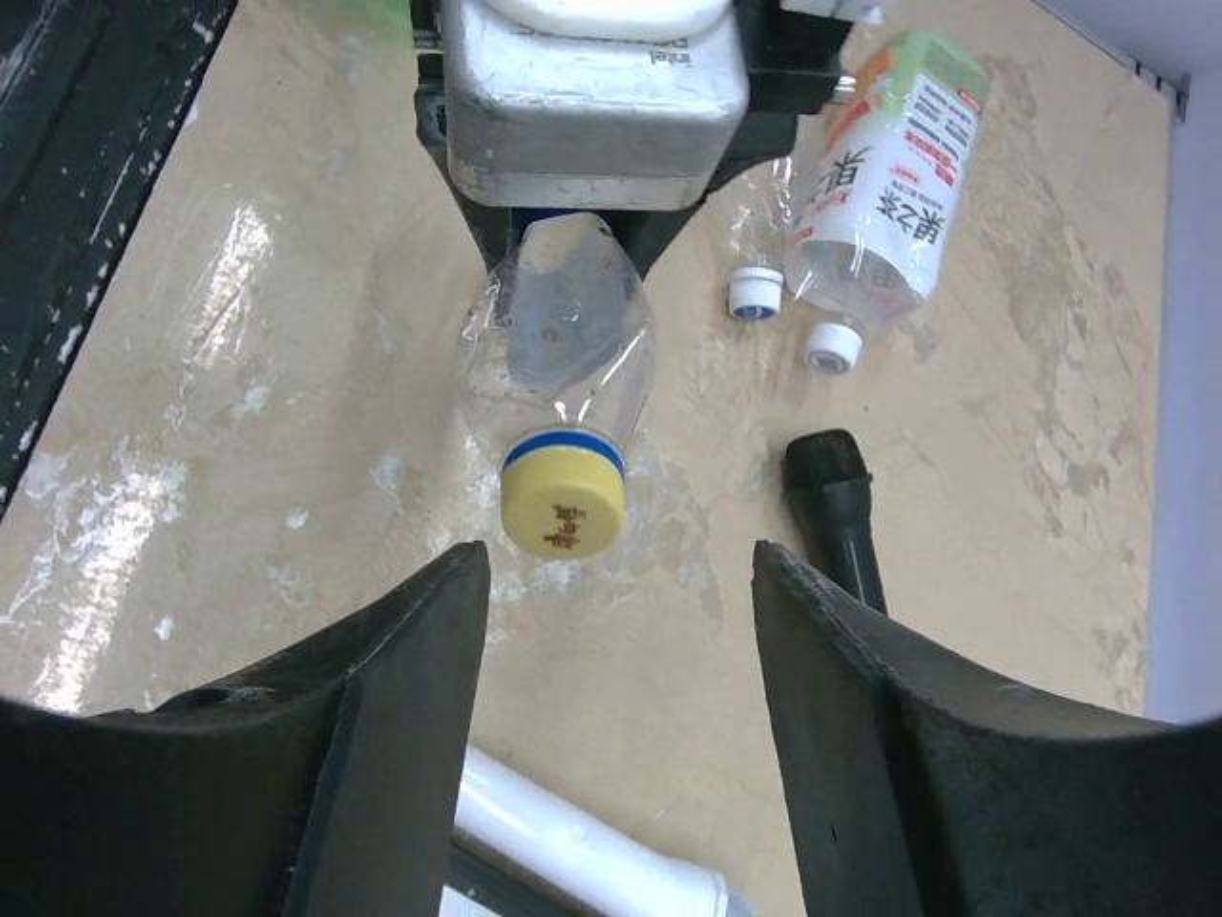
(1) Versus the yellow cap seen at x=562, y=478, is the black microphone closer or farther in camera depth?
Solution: farther
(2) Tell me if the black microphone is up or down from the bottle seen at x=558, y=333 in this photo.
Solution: down
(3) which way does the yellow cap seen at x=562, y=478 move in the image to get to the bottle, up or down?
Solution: up
